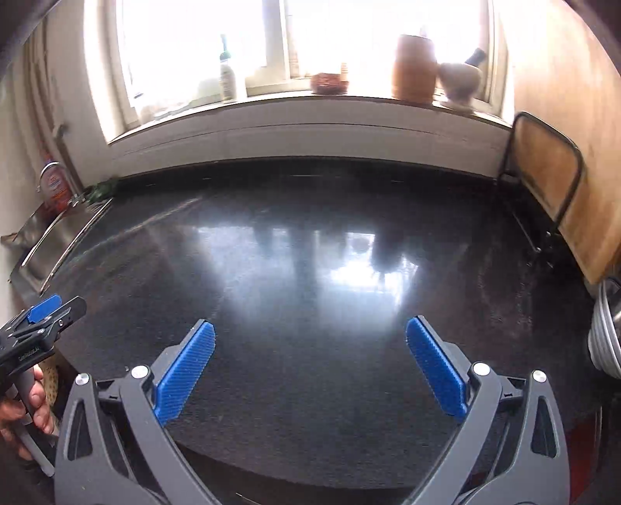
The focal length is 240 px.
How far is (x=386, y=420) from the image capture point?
181 mm

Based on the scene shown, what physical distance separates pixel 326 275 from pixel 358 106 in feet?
1.062

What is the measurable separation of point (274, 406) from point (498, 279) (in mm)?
346

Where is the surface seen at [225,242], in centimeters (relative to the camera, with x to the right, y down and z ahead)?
(-14.0, -2.1, 36.6)

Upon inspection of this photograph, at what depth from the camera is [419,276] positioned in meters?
0.298

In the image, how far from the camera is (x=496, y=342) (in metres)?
0.216

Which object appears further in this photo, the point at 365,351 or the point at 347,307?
the point at 347,307

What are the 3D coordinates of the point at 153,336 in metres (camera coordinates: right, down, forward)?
(-0.210, 0.107, 0.251)

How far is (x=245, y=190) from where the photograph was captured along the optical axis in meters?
0.473

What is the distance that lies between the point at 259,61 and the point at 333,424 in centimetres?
64.5

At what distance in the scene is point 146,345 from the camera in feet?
0.789

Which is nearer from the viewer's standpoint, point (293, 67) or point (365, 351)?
point (365, 351)

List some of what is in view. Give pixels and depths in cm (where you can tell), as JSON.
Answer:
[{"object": "windowsill", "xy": [373, 98], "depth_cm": 36.6}, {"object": "wire rack", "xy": [551, 175]}]

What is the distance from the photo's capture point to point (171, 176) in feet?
1.786

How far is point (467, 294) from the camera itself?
270mm

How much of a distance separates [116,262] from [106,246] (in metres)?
0.094

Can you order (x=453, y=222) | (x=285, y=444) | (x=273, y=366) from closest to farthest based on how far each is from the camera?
(x=285, y=444)
(x=273, y=366)
(x=453, y=222)

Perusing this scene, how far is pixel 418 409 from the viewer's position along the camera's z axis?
184 millimetres
